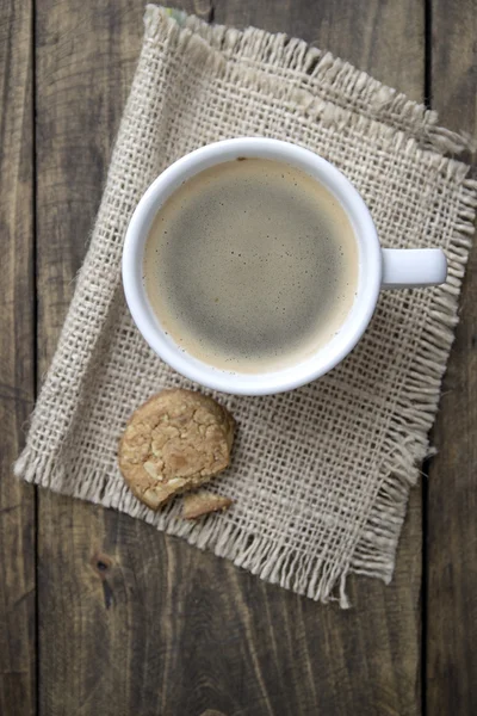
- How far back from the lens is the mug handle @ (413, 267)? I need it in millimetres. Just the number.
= 426
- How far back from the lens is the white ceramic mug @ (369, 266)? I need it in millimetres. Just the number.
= 430
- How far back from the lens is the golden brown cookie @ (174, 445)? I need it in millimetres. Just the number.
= 476
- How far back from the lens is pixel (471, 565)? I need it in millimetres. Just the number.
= 494
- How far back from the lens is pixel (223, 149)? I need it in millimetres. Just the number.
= 428
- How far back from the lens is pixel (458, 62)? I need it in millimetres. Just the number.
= 487
